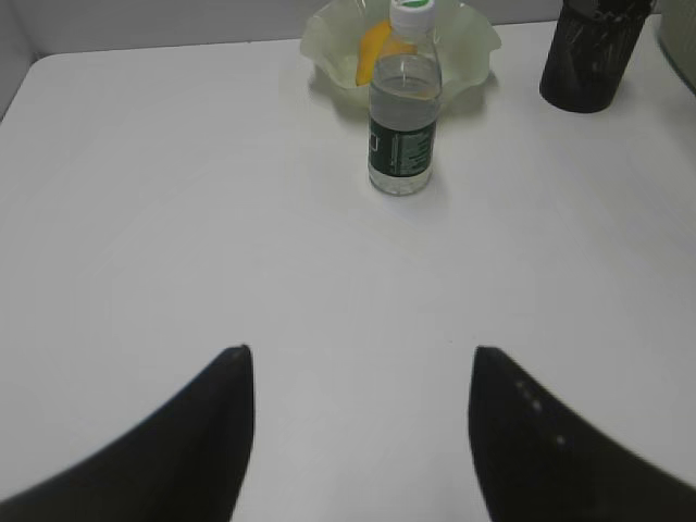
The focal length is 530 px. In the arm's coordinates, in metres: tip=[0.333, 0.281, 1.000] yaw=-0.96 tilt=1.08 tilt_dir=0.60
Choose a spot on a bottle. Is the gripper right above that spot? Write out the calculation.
Bottle: at (407, 76)
Going straight down, the gripper lands: below the image
Gap right in the image ≈ 0.042 m
Gap up in the image ≈ 0.313 m
Image right, in the arm's axes = (cos(yaw), sin(yaw)) = (cos(-0.96), sin(-0.96)) = (0.574, -0.819)
Image up, in the arm's axes = (-sin(yaw), cos(yaw)) = (0.819, 0.574)
Move = gap right × image right + gap up × image up = 0.042 × (0.574, -0.819) + 0.313 × (0.819, 0.574) = (0.280, 0.145) m
Target = tip + move = (0.333, 0.281) + (0.280, 0.145) = (0.613, 0.426) m
Length of the move = √(0.280² + 0.145²) = 0.315 m
Lined up (within 0.02 m)? 0.315 ≥ 0.02, so no
